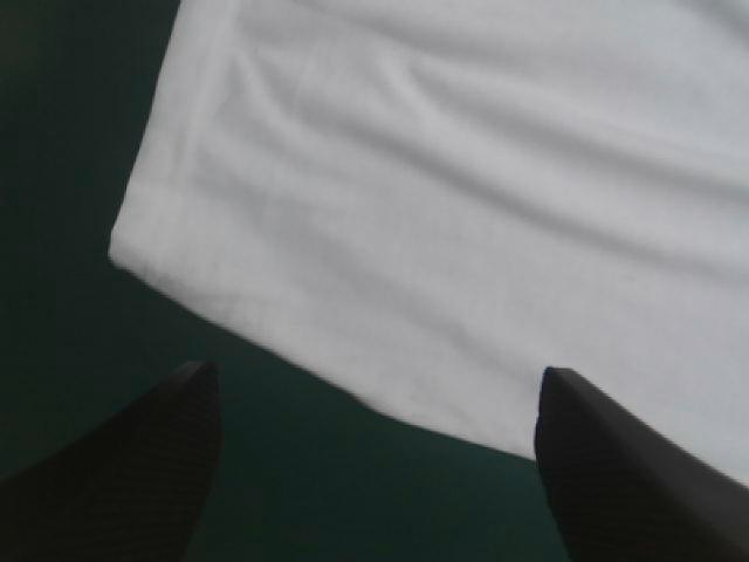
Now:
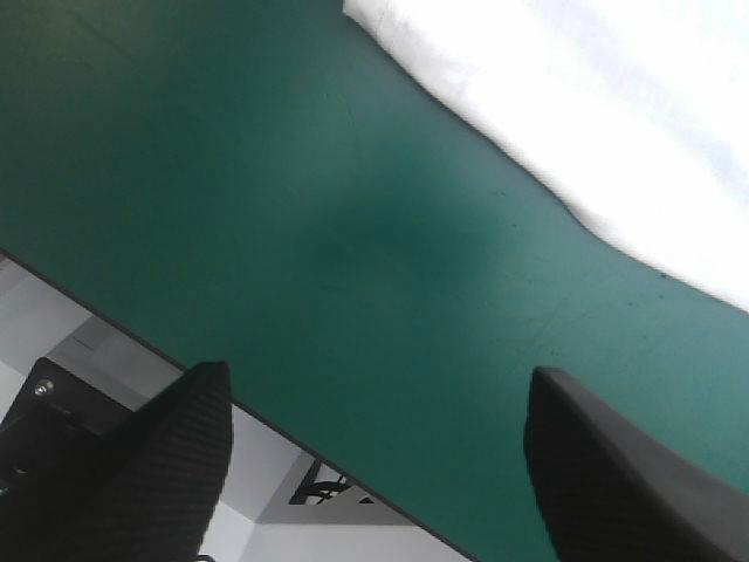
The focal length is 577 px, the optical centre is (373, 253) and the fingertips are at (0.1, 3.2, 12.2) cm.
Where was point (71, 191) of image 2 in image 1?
out of view
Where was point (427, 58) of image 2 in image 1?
[192, 296]
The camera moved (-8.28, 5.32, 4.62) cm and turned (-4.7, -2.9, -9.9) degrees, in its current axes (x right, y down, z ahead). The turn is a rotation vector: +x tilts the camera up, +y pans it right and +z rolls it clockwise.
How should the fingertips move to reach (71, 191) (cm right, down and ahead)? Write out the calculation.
Same point in image 1: out of view, so can't triangulate
Depth ≈ 22.5 cm
Right of the camera ≈ -11.6 cm
Down from the camera ≈ -2.4 cm
Offset = (right, down, depth) - fingertips = (-11.6, -2.4, 22.5) - (0.1, 3.2, 12.2) = (-11.7, -5.6, 10.3) cm
If I closed now, would that point be between the fingertips? no
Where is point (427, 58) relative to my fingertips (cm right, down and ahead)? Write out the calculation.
Same point in image 1: (192, 296)
Lens distortion: small
With the camera's turn undone = (192, 296) rotated by (4.7, 2.9, 9.9) degrees = (223, 220)
Parallax in x = 223 - 427 = -204 px
Pixels from centre = 223 - 373 = -150 px
Depth = (focal length * move right - pixels from centre * move ahead) / parallax = (577 * (-8.28) - (-150) * 4.62) / (-204) = (-4777.56 - (-693)) / (-204) = -4084.56 / (-204) = 20.0 cm
Right of the camera = (x - centre x) * depth / focal length = (427 - 373) * 20.0 / 577 = 1.9 cm
Down from the camera = (y - centre y) * depth / focal length = (58 - 253) * 20.0 / 577 = -6.8 cm
Offset = (right, down, depth) - fingertips = (1.9, -6.8, 20.0) - (0.1, 3.2, 12.2) = (1.8, -10.0, 7.8) cm
If I closed now, would that point be between the fingertips? no
